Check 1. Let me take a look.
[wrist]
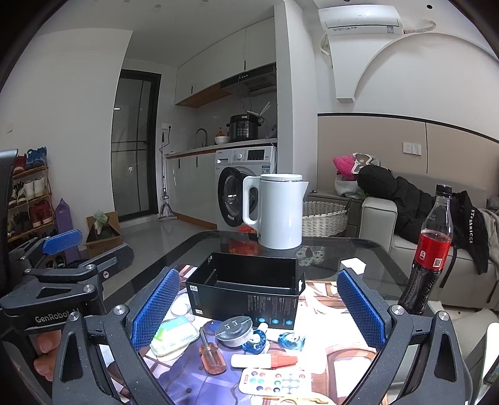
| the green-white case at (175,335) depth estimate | 22.4 cm |
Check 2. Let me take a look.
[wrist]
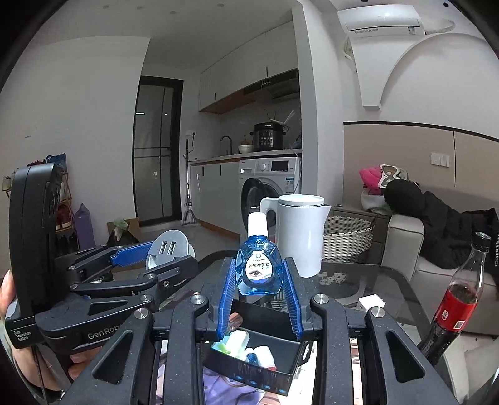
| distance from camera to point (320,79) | 110.6 cm |
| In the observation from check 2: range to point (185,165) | 250.4 cm |
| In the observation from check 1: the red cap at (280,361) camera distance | 19.4 cm |
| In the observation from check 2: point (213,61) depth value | 204.6 cm |
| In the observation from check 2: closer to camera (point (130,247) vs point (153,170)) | point (130,247) |
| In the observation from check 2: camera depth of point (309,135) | 118.8 cm |
